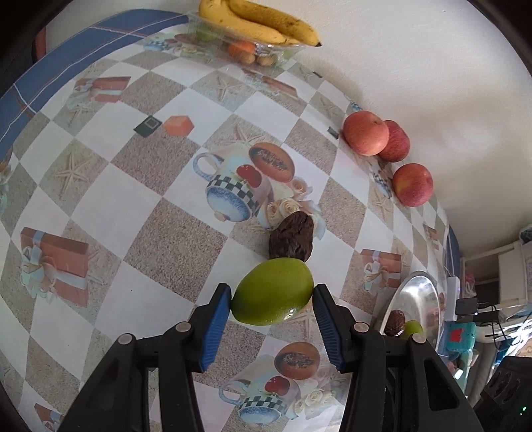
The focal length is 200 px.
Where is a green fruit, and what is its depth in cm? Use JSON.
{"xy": [276, 290], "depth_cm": 10.9}
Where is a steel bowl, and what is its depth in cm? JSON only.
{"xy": [414, 297], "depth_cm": 26.9}
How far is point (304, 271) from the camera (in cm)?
12.1
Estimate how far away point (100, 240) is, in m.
0.123
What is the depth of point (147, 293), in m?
0.132
